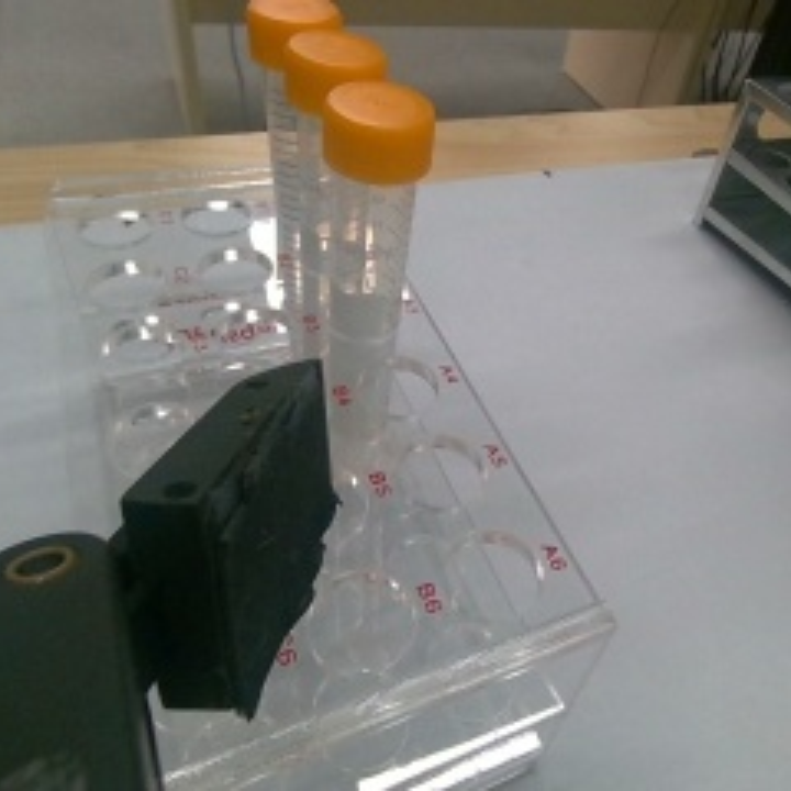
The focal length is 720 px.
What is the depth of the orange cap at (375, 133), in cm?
13.2
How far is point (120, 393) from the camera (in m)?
0.139
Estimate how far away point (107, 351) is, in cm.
14.7
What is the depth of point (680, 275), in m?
0.326
